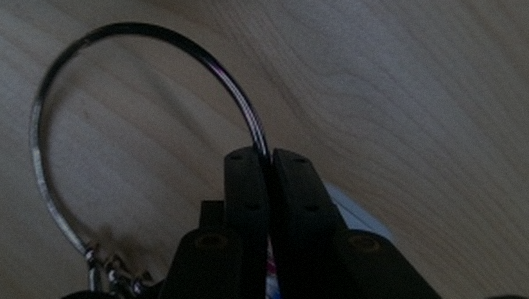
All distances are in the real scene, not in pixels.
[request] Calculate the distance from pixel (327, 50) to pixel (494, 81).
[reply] ~6.8 centimetres.
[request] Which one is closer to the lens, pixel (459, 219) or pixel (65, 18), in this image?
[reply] Pixel (65, 18).
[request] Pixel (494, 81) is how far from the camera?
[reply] ~15.9 centimetres.
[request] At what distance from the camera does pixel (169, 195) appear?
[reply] ~14.6 centimetres.
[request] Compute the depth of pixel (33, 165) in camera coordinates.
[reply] ~13.5 centimetres.
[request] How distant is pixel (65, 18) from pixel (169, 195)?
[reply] ~7.2 centimetres.
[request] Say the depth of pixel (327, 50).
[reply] ~14.6 centimetres.
